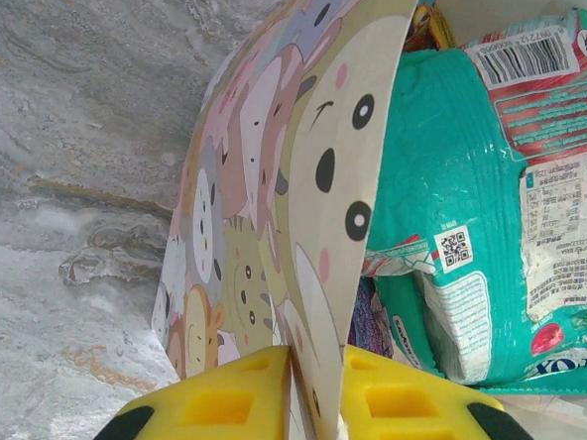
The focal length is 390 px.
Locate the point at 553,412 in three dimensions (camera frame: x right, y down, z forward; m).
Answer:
(0.112, 0.083, 0.164)

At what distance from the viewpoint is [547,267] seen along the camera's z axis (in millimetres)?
135

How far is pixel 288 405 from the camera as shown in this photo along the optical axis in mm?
72

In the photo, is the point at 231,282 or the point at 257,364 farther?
the point at 231,282

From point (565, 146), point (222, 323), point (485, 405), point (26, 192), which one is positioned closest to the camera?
point (485, 405)

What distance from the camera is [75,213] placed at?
27.0 cm

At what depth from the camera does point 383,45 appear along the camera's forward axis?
6.2cm

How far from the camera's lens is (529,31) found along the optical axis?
0.130 m

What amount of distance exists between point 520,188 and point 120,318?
10.63 inches

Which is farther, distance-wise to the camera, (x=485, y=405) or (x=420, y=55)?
(x=420, y=55)

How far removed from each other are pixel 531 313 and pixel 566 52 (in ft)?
0.297

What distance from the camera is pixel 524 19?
0.491 feet

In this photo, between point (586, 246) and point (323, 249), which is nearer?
point (323, 249)

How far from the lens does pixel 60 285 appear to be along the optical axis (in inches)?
10.53

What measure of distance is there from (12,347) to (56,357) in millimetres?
26

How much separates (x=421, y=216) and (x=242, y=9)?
0.276 metres

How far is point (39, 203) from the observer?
0.852 ft

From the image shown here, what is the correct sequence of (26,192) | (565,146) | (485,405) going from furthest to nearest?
(26,192) → (565,146) → (485,405)

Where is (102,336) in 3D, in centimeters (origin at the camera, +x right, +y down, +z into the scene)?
(-13.7, 8.4, 28.0)

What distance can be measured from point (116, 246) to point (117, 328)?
0.198 feet

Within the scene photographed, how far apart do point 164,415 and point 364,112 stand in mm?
57

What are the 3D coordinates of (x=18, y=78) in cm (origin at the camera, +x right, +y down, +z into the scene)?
(-17.7, -9.1, 25.1)

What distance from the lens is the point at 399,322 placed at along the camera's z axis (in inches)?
6.27
